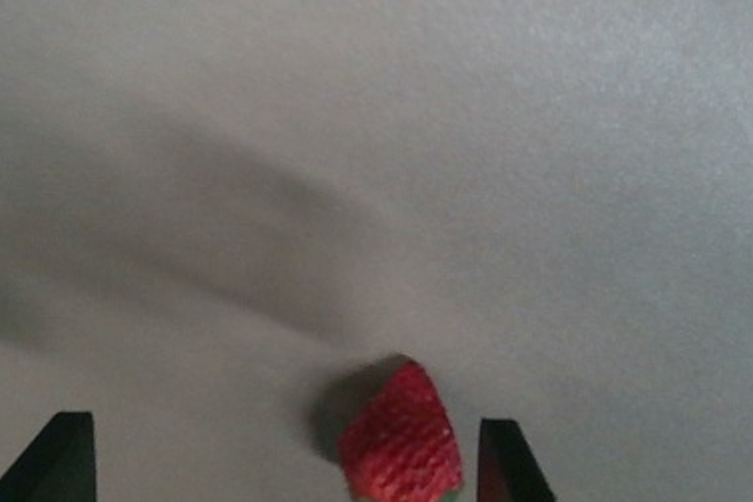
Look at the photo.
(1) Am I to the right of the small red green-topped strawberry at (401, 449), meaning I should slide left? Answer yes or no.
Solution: No
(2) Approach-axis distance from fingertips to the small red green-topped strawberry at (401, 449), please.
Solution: 0.022 m
